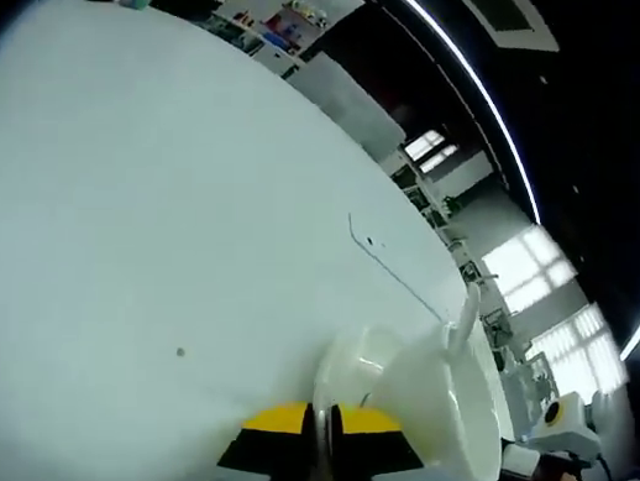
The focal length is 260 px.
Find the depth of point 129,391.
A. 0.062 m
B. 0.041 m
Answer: A
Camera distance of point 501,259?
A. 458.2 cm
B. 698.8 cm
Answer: A
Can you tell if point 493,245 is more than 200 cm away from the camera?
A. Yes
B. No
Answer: A
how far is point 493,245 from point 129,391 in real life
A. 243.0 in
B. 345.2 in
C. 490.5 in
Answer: A
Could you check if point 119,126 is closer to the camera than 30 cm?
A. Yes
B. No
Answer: A
